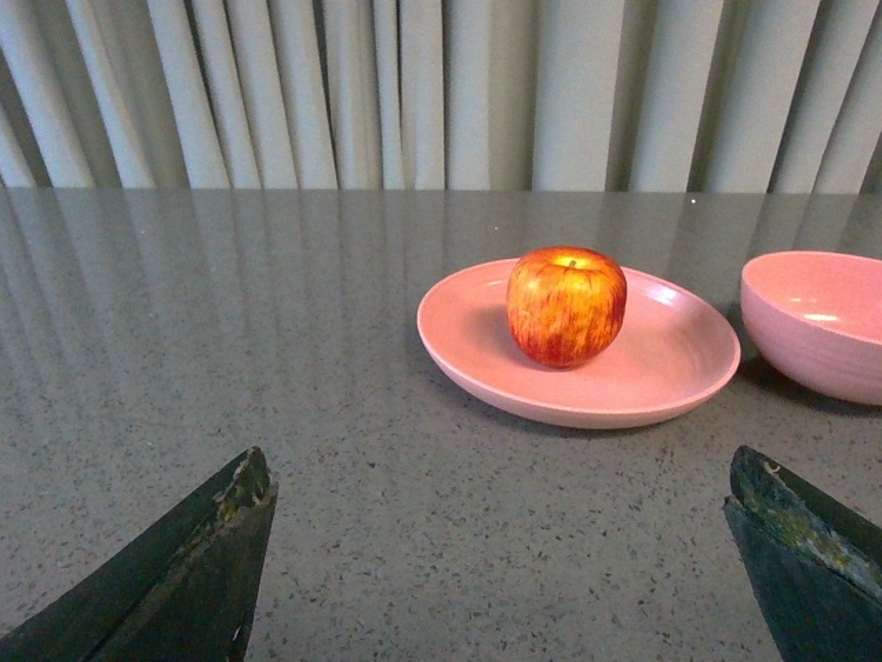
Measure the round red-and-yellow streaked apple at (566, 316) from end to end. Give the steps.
Physical size: about 7.3 cm
Endpoints: (566, 246), (566, 367)
Size in pixels = 367 - 246 = 121 px
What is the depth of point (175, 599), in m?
0.07
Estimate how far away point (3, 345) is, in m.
0.36
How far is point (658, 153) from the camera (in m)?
0.70
